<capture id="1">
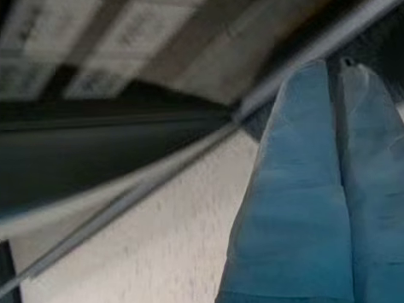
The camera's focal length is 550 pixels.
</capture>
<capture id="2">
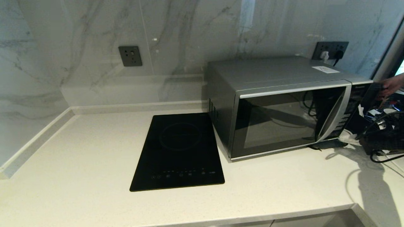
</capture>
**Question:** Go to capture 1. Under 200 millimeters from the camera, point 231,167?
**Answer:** no

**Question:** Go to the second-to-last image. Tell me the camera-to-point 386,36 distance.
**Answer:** 163 millimeters

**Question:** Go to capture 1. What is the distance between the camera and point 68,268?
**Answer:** 418 millimeters

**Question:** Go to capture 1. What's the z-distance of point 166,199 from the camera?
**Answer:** 298 millimeters

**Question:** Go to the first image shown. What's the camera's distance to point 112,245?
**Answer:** 356 millimeters

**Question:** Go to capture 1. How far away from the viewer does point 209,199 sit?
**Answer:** 265 millimeters

